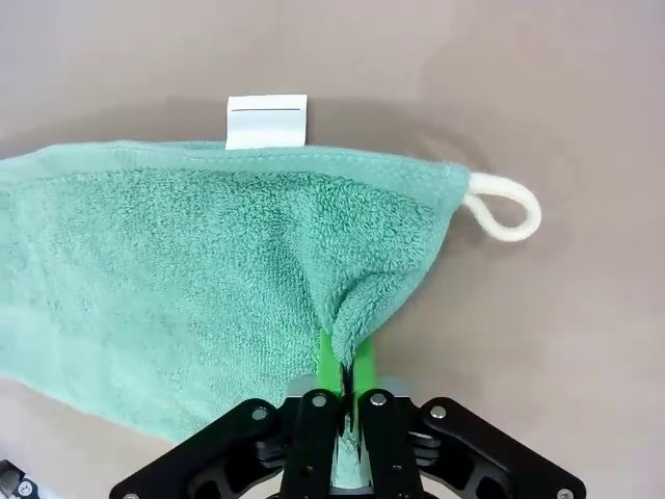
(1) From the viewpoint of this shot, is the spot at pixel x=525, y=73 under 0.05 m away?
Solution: nope
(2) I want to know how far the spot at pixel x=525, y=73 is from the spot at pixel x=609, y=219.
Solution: roughly 0.068 m
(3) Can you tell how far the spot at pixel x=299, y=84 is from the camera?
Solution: Around 0.128 m.
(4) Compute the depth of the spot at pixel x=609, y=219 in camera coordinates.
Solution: 0.125 m, roughly.
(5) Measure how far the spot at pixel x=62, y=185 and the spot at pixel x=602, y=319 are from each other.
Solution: 0.260 m or so.
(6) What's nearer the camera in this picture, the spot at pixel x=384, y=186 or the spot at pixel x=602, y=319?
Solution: The spot at pixel x=384, y=186 is nearer the lens.
